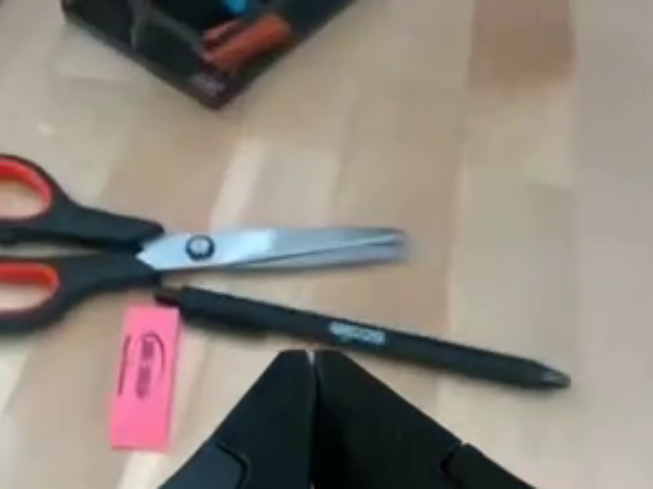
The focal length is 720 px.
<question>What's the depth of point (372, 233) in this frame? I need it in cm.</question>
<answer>about 28.3 cm</answer>
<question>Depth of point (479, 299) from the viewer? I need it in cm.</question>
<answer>about 27.2 cm</answer>
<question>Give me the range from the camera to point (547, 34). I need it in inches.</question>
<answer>about 14.3 in</answer>
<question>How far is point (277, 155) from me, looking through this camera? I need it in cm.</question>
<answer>about 30.6 cm</answer>
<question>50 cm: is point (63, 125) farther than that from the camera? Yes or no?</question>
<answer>no</answer>
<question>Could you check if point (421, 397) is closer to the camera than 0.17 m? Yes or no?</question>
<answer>no</answer>
